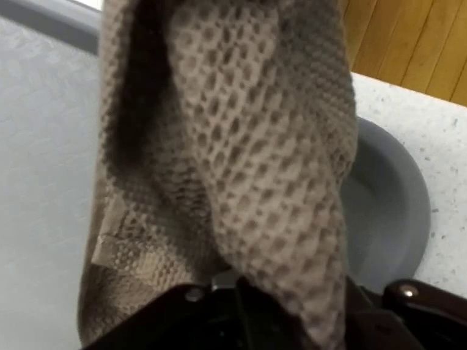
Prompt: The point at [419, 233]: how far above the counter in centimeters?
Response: approx. 1.6 cm

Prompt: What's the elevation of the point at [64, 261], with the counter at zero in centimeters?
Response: approx. 0.0 cm

